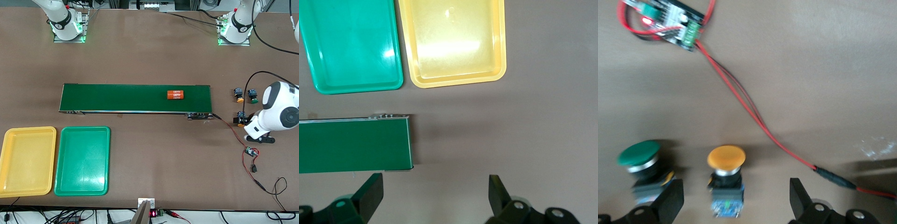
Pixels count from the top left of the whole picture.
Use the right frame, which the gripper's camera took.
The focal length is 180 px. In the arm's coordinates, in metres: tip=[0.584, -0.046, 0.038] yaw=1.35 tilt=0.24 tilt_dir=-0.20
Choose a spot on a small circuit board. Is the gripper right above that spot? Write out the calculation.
Small circuit board: at (668, 21)
Going straight down, the gripper lands at: (738, 167)
Offset right in the picture: about -0.056 m
Offset up in the picture: about 0.140 m
Picture right, in the arm's axes = (cos(yaw), sin(yaw)) = (cos(1.35), sin(1.35)) = (0.219, 0.976)
Picture up, in the arm's axes = (-sin(yaw), cos(yaw)) = (-0.976, 0.219)
Move = offset right * picture right + offset up * picture up = -0.056 * (0.219, 0.976) + 0.140 * (-0.976, 0.219) = (-0.149, -0.024) m
New position = tip + move = (0.584, -0.046) + (-0.149, -0.024) = (0.435, -0.070) m
Length of the move = sqrt((-0.149)^2 + (-0.024)^2) = 0.151 m
Lined up (within 0.02 m)? 0.151 >= 0.02, so no
